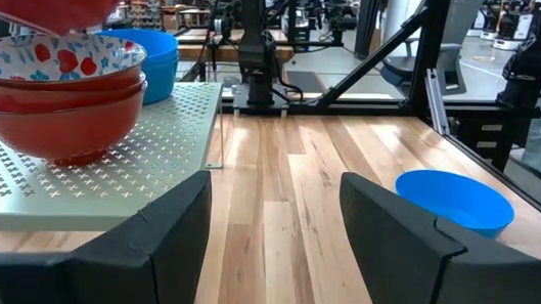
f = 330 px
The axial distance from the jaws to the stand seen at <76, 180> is 0.112 meters.
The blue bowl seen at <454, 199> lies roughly 0.407 meters from the fingertips.
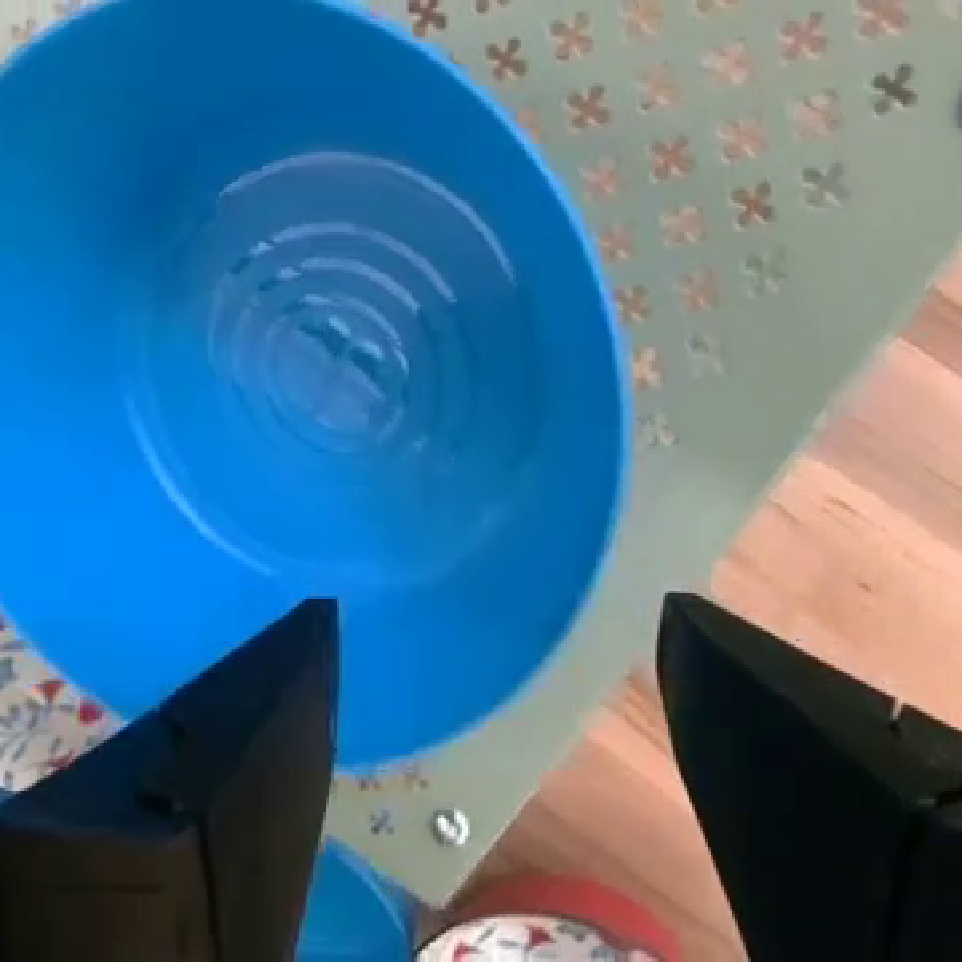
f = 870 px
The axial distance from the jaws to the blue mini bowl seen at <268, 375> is 0.075 meters.
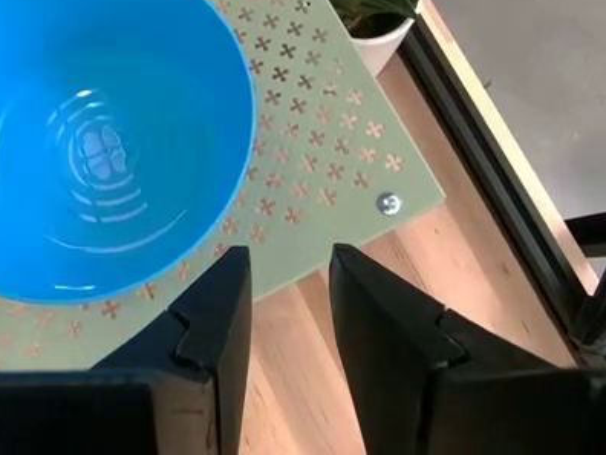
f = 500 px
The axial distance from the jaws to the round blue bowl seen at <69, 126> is 0.103 meters.
